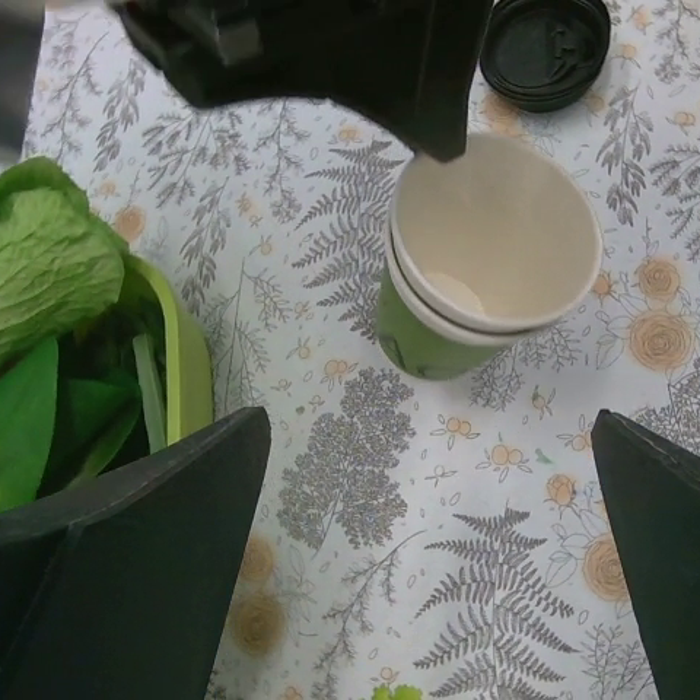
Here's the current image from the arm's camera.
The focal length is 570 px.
The lateral move that lines the hand up with the round black plastic lid is 8 cm to the right.
In the left-right direction, the inner cup at (x=498, y=241) is displaced from the claw by 3 cm to the right.
The fingertips would draw level with the outer cup at (x=420, y=341) after a forward move of 9 cm.
